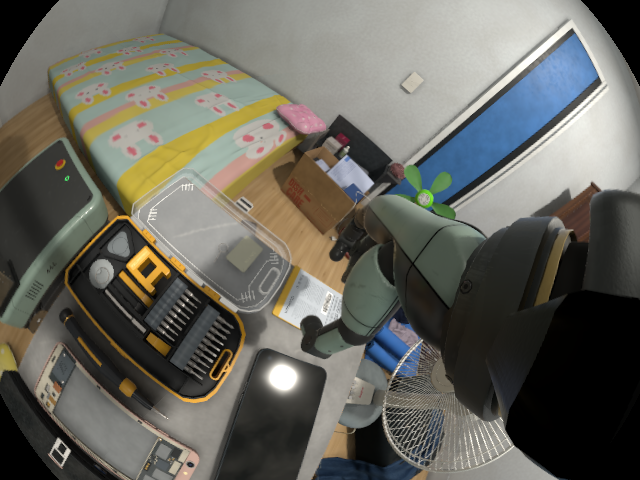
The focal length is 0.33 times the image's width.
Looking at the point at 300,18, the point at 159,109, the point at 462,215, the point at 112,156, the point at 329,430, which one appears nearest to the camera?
the point at 329,430

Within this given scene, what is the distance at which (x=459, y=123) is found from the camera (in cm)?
89.0

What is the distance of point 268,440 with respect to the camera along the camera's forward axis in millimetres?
123

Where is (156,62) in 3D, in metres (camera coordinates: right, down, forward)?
(-1.008, -1.094, 0.705)

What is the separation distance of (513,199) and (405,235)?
1.602 meters

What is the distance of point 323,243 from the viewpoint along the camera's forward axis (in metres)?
1.141

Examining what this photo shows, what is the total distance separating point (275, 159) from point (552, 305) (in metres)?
1.116

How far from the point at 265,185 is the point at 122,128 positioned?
2.573 feet

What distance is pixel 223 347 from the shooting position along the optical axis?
15.2cm

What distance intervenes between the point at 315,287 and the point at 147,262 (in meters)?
0.175

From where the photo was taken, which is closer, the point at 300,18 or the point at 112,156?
the point at 112,156

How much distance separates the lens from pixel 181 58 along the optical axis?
0.828 meters

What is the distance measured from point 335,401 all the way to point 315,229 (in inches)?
39.46

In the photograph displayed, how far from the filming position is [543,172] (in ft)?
2.566

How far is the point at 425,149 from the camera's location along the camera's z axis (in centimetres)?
108.2

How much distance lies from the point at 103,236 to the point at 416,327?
24.1 centimetres

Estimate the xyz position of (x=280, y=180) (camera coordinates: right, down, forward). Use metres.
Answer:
(-0.228, -0.344, 1.189)

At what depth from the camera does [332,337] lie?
0.369ft

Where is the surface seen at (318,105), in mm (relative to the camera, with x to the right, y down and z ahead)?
(-10, -852, 1172)

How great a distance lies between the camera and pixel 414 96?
0.927 metres

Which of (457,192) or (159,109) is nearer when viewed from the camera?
(159,109)

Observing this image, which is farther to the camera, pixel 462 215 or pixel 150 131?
pixel 462 215

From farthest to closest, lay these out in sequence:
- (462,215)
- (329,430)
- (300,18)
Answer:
(462,215) > (300,18) > (329,430)
